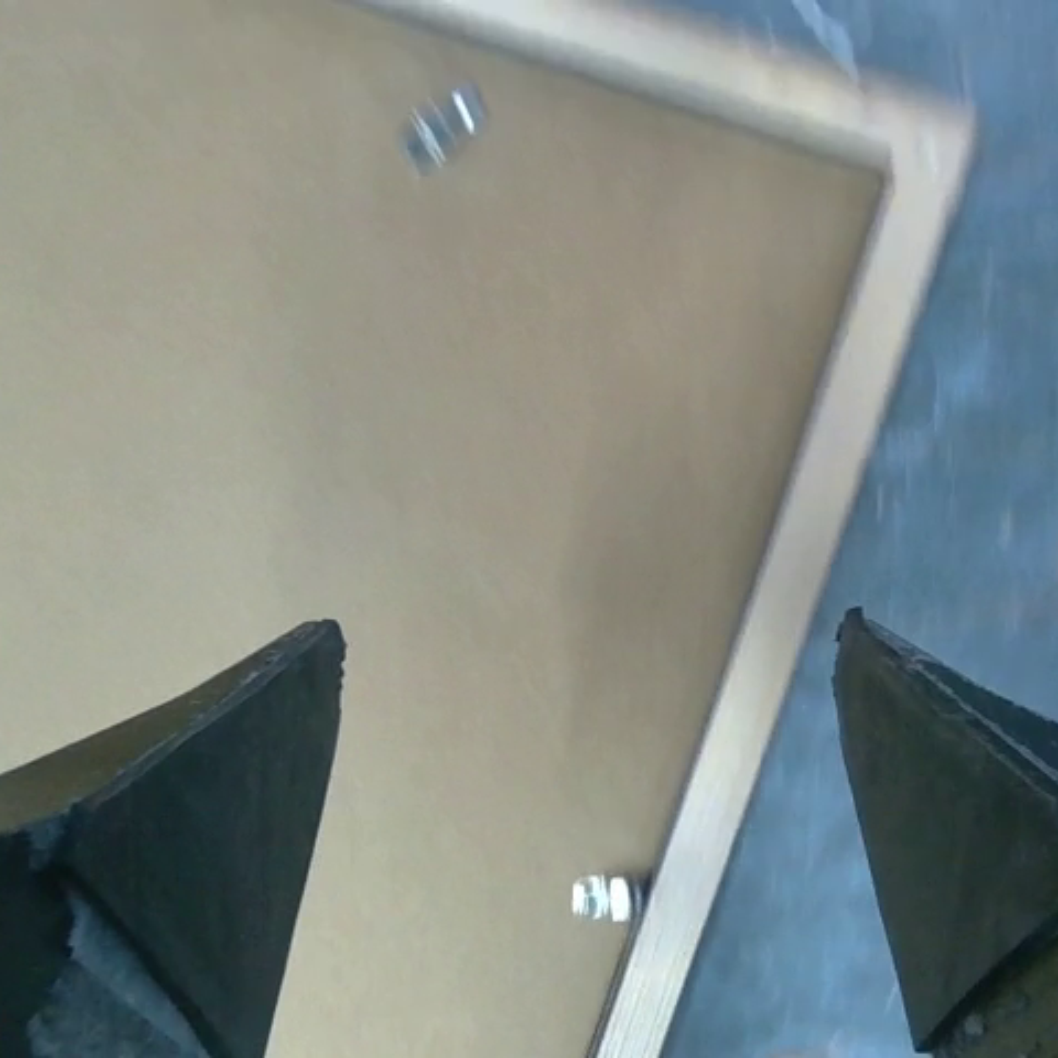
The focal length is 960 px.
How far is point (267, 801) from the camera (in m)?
0.11
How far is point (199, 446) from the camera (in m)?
0.24
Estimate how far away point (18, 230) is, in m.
0.24
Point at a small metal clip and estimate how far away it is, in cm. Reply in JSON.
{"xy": [441, 122], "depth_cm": 23.3}
